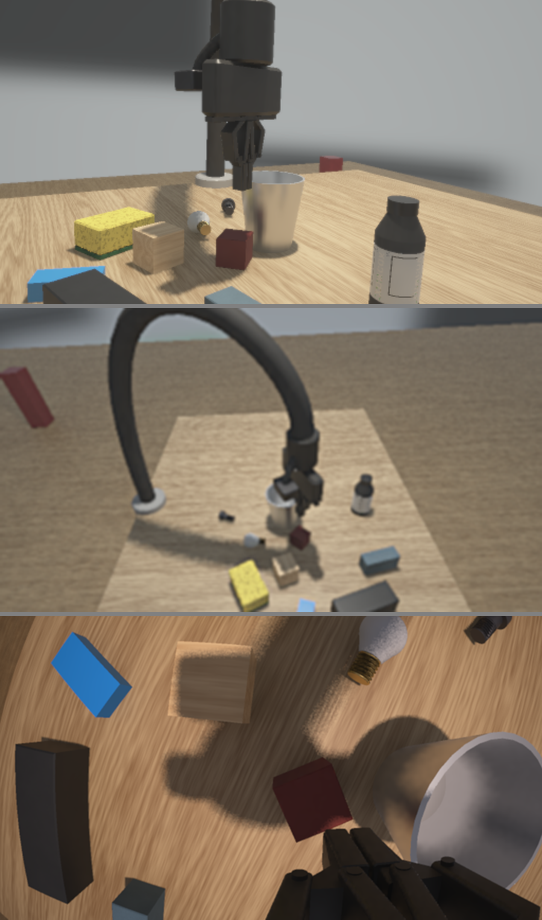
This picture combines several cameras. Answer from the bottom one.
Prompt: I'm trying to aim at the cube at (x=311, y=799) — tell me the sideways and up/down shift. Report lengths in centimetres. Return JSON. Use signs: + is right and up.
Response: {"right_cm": -0.9, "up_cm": 0.6}

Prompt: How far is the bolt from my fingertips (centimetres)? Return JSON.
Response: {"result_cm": 20.6}

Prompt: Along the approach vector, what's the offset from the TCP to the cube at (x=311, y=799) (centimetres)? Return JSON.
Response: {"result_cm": 5.7}

